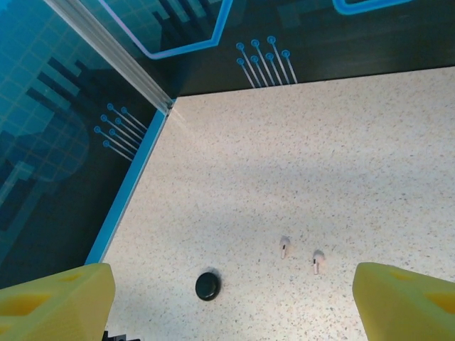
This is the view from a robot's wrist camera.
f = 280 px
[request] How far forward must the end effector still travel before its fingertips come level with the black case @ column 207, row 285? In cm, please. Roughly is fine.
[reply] About 29 centimeters
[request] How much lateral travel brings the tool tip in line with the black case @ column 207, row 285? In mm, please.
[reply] Left 39 millimeters
